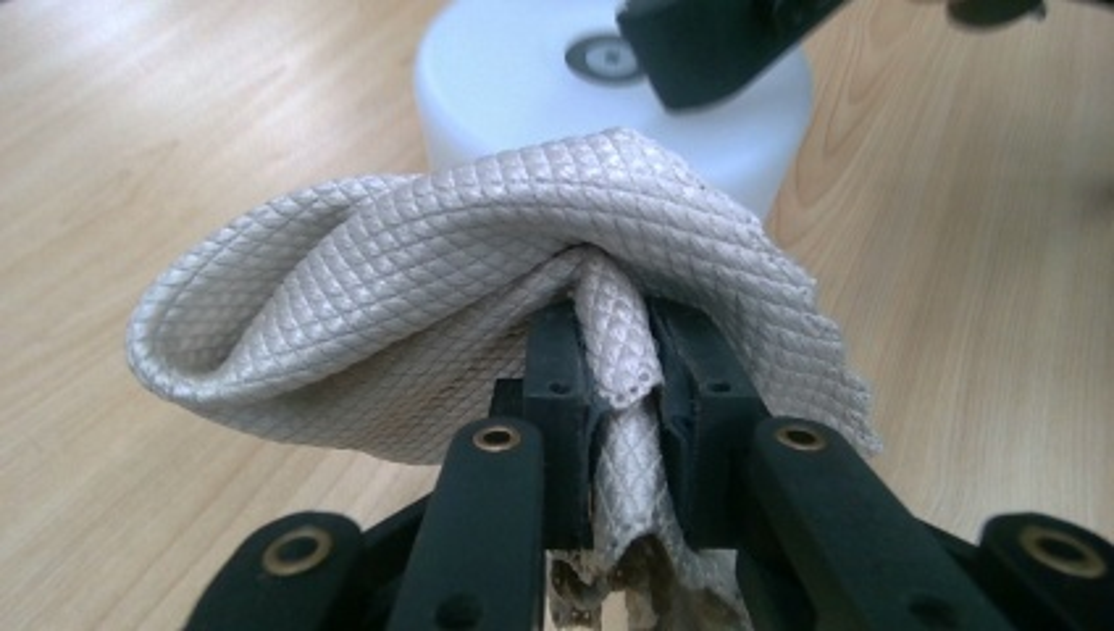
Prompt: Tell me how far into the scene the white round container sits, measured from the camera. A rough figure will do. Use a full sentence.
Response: The image puts the white round container at a depth of 4 in.

